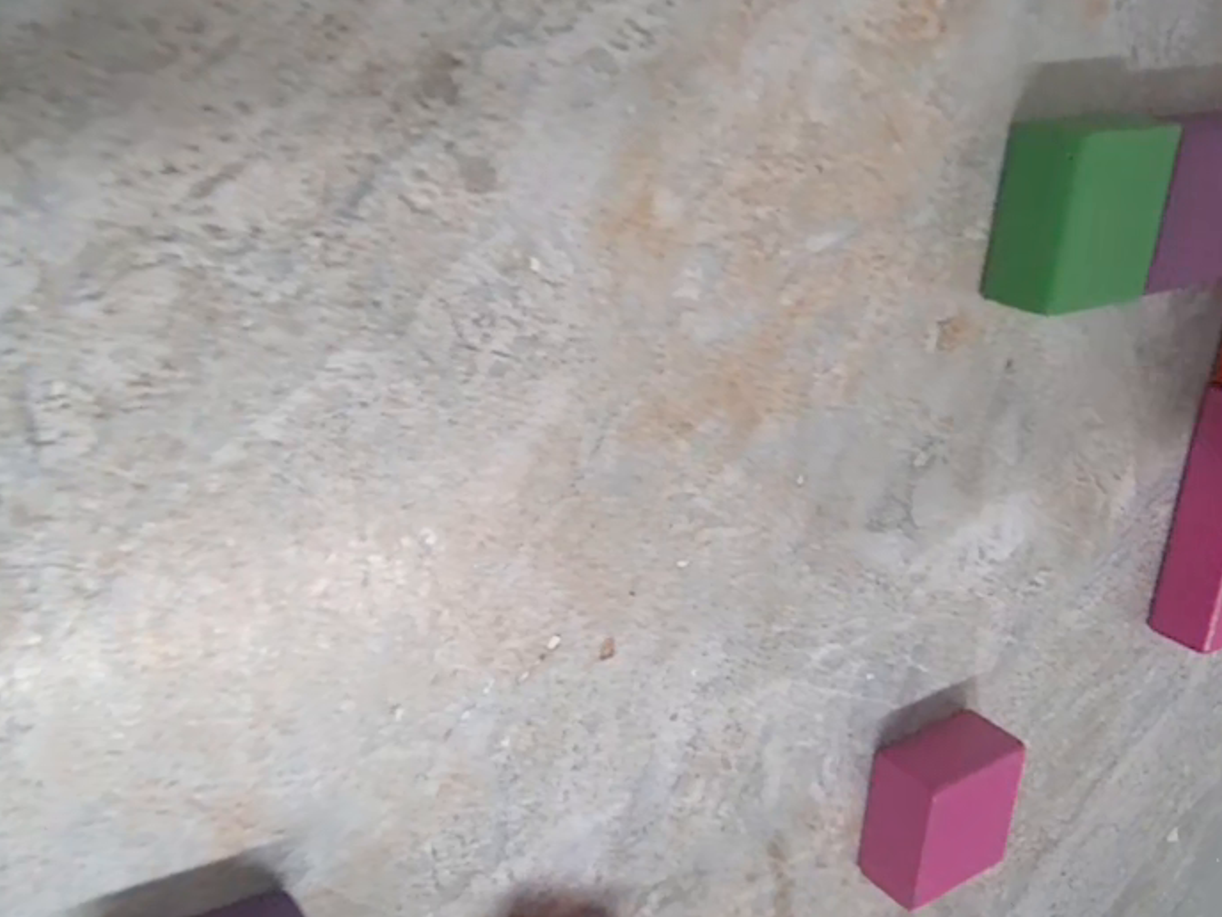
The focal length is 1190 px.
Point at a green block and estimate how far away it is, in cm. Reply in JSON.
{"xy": [1082, 192], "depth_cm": 20.3}
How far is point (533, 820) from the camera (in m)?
0.201
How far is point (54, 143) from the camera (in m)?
0.130
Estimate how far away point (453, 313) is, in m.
0.163
